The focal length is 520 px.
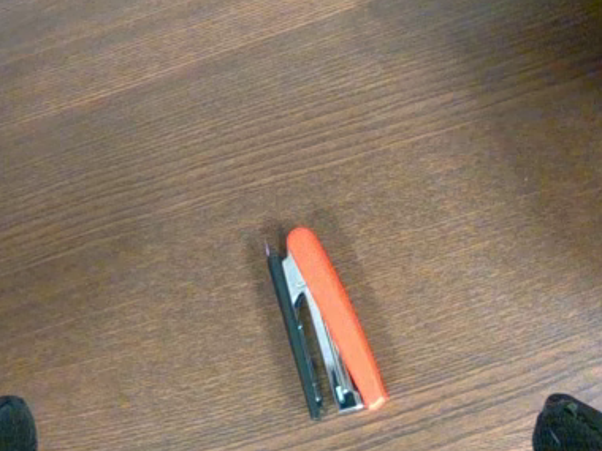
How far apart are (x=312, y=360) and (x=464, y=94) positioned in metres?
0.181

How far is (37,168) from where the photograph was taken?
358 millimetres

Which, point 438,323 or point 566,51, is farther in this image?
point 566,51

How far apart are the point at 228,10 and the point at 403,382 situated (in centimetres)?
27.2

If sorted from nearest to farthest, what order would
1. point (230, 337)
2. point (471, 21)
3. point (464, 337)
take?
point (464, 337), point (230, 337), point (471, 21)

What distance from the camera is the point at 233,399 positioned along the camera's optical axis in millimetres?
290

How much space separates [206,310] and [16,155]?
0.189 meters

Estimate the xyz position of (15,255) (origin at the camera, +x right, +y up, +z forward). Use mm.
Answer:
(-195, -21, 343)

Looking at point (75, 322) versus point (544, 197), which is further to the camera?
point (75, 322)

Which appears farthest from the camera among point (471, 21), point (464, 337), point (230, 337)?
point (471, 21)

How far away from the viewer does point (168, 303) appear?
0.313 m

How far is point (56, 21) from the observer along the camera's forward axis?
391 mm

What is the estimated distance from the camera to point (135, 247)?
1.073 ft

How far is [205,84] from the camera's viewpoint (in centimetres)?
35.0

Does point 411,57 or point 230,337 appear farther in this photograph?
point 411,57

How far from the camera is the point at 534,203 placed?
28.7cm

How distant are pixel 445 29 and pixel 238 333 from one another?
227 millimetres

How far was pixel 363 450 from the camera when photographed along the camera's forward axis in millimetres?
270

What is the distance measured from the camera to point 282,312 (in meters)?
0.287

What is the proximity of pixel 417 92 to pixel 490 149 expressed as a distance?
2.22 inches

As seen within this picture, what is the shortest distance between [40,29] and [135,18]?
0.080 meters

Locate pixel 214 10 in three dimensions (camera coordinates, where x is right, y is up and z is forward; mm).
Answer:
(-61, 152, 365)

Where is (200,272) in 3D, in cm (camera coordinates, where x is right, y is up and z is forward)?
(-6.2, -2.9, 31.4)
